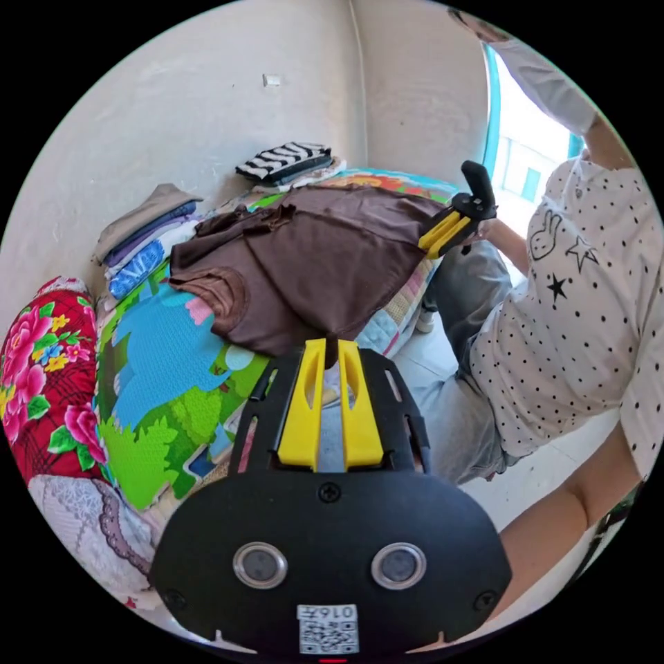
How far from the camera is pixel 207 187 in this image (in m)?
0.71

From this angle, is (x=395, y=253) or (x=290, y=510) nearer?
(x=290, y=510)

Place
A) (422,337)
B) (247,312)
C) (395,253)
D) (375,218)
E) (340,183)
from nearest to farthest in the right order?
(247,312) < (395,253) < (375,218) < (340,183) < (422,337)

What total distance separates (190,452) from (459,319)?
72.1 cm

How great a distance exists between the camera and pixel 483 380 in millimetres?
330

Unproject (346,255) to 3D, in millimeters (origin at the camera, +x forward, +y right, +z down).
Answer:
(345, 22, -155)

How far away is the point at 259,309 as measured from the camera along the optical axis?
11.58 inches

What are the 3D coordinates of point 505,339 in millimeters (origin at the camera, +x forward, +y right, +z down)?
(293, 335, 3)

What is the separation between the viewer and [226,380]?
23.3 cm

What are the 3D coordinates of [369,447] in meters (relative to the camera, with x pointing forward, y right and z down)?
(0.063, 0.013, 0.039)

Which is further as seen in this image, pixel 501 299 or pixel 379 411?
pixel 501 299

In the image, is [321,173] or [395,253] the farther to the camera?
[321,173]

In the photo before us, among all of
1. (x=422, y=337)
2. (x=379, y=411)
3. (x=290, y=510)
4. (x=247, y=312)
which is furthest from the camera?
(x=422, y=337)

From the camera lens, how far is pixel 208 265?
38.8 centimetres

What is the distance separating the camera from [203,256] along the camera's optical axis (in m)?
0.41

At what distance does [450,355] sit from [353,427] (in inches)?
42.33

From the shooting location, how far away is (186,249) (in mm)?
372

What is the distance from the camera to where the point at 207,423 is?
199 millimetres

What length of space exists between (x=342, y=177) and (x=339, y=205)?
0.54m

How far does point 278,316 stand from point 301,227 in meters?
0.27

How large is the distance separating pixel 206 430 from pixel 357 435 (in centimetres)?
22.3

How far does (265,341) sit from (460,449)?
38.9 cm

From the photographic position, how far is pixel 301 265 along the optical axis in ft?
1.11
